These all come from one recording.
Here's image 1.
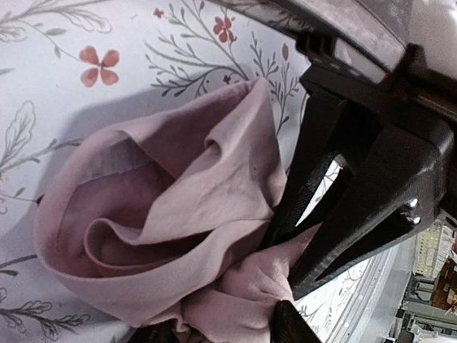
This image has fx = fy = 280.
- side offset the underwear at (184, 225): 1.1 cm to the left
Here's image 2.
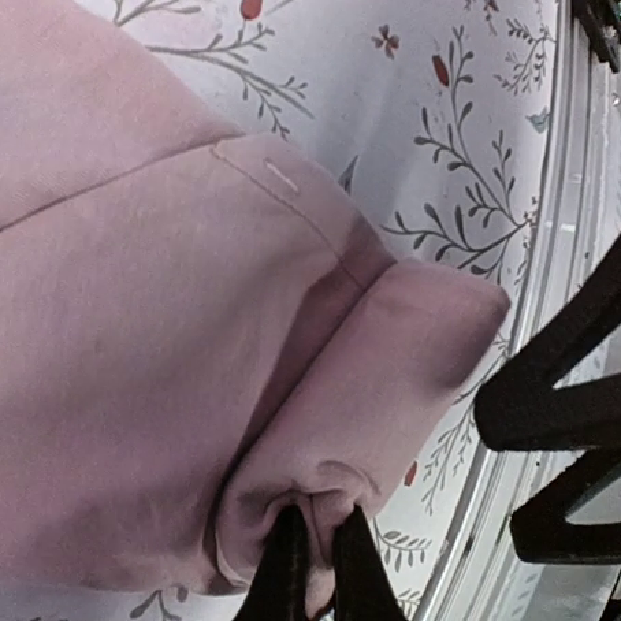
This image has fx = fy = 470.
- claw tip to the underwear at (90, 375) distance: 5.9 cm
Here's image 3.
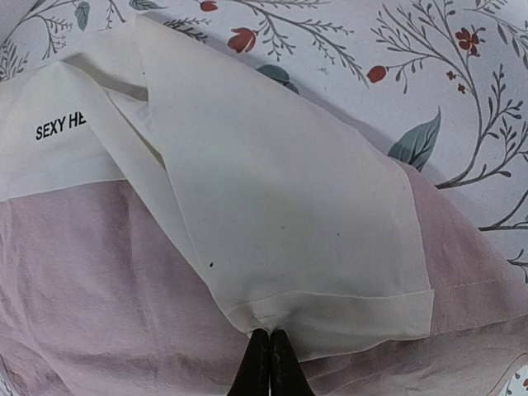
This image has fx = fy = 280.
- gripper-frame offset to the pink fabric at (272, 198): 0.1 cm to the right, 4.6 cm up, 2.4 cm forward
